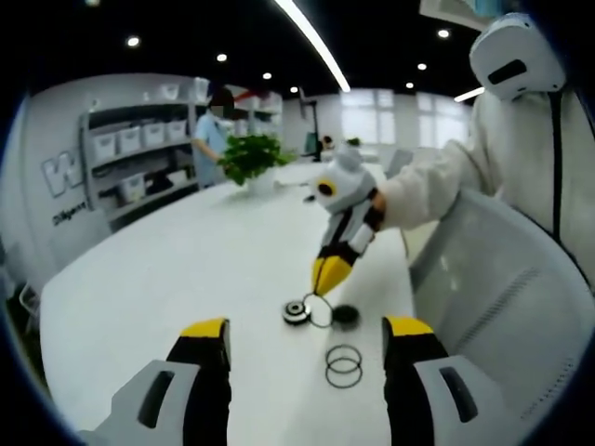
Input: If you measured straight from the wheel @ (296, 313) to the spot at pixel (299, 135) with a ruler, what would you get?
a) 205.1 inches
b) 371.2 inches
Output: a)
Input: Does the wheel @ (296, 313) sit beyond the 6 inches mark from the camera?
a) Yes
b) No
Output: a)
Input: How far is the spot at pixel (152, 225) from me, looking through this camera?
a) 27.5 inches
b) 16.2 inches
c) 9.6 inches
d) 5.6 inches
Output: a)
Input: Compared with the spot at pixel (297, 305), is the spot at pixel (162, 248) closer to the camera?
a) Yes
b) No
Output: b)
